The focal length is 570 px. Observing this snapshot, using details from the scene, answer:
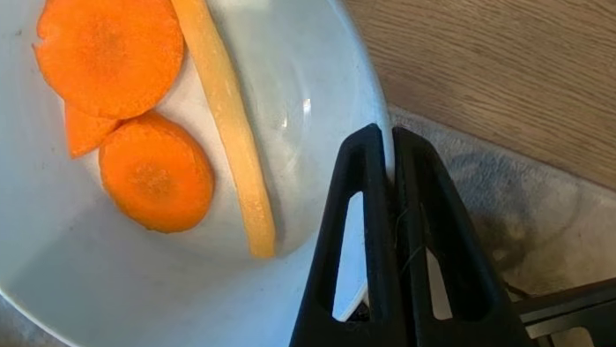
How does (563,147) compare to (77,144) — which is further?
(563,147)

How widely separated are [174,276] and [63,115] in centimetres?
5.7

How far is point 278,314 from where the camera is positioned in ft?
0.498

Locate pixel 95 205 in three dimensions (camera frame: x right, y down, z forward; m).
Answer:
(-0.063, 0.009, 0.173)

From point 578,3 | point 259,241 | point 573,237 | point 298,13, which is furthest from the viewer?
point 573,237

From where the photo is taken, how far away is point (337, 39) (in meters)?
0.141

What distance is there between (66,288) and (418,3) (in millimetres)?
640

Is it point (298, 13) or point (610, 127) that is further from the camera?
point (610, 127)

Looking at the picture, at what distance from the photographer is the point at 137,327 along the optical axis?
0.156m

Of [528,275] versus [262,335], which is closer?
[262,335]

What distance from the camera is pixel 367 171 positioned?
113mm

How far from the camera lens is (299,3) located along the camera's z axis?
0.466 feet

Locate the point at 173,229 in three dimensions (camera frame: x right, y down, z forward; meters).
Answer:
(-0.040, 0.017, 0.174)

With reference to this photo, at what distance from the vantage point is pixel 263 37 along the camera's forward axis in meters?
0.150

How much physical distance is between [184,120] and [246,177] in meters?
0.026

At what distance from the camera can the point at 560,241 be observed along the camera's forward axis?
792 mm

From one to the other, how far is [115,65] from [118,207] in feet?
0.147

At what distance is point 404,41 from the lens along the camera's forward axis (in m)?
0.731

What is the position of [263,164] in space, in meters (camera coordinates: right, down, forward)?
(-0.012, -0.003, 0.163)

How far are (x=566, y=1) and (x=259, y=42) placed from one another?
648 mm

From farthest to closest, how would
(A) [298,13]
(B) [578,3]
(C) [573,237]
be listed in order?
(C) [573,237]
(B) [578,3]
(A) [298,13]

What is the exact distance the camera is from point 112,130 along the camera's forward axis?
0.167 m

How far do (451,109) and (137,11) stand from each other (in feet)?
2.135
